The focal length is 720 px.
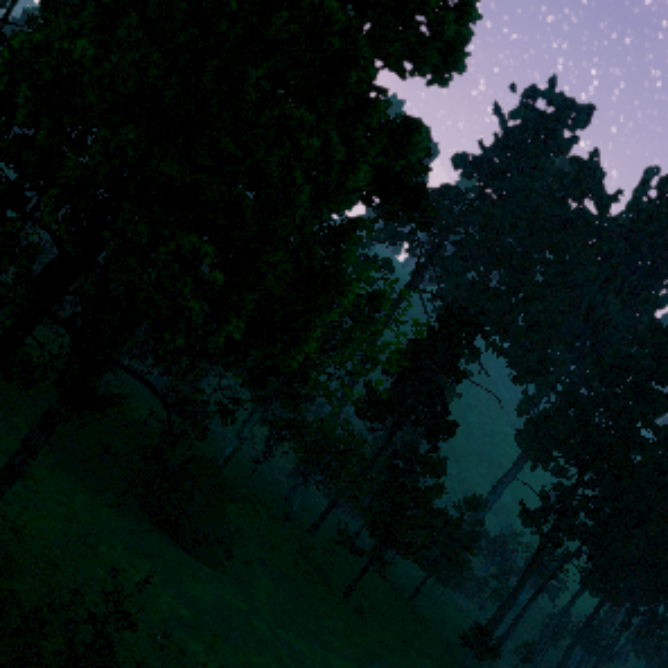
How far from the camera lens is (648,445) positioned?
72.2 m

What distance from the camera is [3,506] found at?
36731 millimetres

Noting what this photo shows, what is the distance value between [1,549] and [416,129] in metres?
27.5

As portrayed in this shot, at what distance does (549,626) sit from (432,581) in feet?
45.7

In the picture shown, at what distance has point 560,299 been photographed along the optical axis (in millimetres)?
81698

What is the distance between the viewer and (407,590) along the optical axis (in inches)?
2829

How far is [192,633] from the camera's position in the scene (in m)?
39.3

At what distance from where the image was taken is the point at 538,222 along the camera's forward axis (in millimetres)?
79997

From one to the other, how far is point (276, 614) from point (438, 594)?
3103cm

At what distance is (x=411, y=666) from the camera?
201 feet

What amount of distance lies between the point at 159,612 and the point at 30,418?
18.6 meters

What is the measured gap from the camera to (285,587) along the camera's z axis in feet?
185

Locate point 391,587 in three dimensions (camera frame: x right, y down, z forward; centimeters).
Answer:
(474, 2288, 6995)

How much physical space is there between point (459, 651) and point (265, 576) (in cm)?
2425

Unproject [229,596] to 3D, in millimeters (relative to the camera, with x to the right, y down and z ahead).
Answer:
(-7048, 16652, 47775)

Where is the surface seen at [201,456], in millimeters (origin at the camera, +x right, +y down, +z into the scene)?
(-10137, 8977, 54250)

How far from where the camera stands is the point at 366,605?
6398 centimetres
